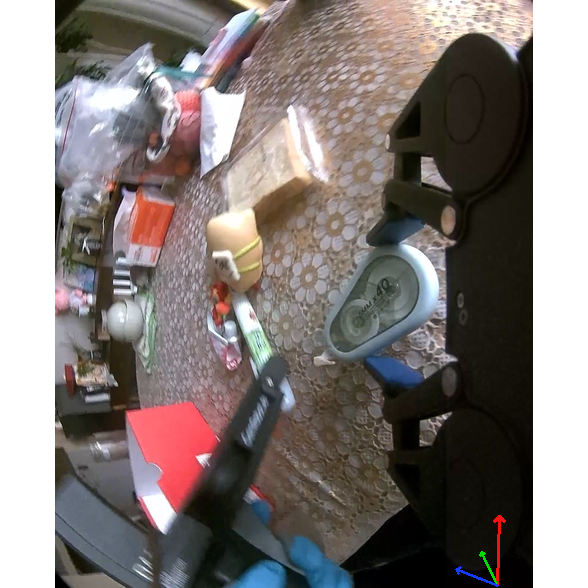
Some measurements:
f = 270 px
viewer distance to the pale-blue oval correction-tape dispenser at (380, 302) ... 0.13 metres
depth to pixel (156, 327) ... 0.48 metres
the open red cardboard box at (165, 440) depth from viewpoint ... 0.28 metres
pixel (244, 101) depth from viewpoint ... 0.31 metres
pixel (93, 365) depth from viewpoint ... 1.83 metres
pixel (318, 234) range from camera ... 0.22 metres
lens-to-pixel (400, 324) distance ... 0.12 metres
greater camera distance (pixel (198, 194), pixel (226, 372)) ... Pixel (198, 194)
